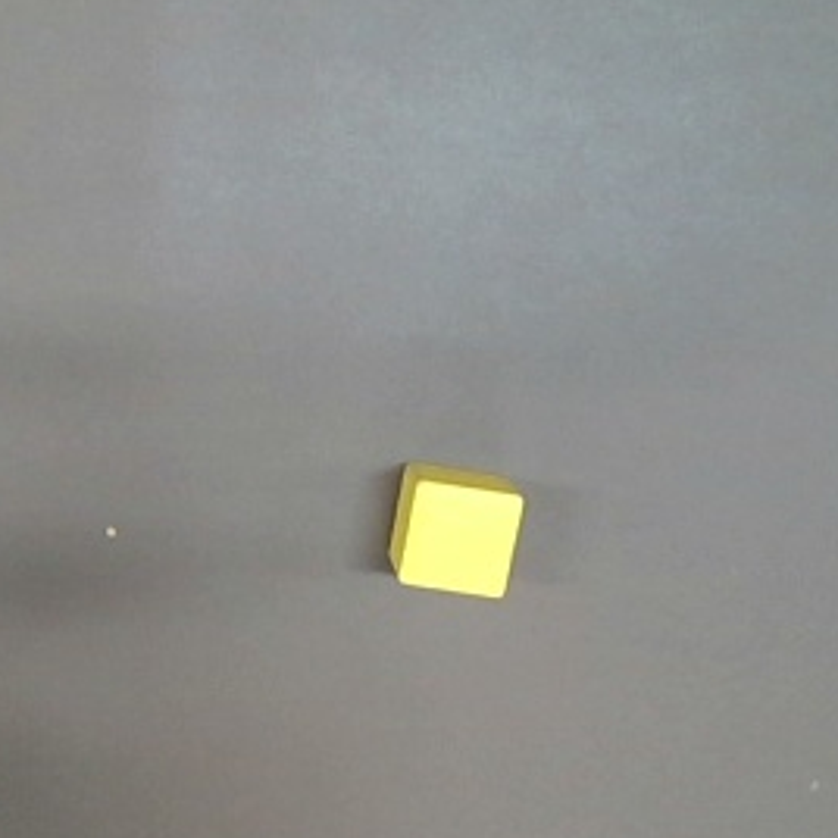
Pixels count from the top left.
> Is the small bright-yellow cube's width under 3cm?
Options: Yes | No
No
> Give me the depth of the small bright-yellow cube.
Options: 55.8cm | 197.6cm | 105.0cm
55.8cm
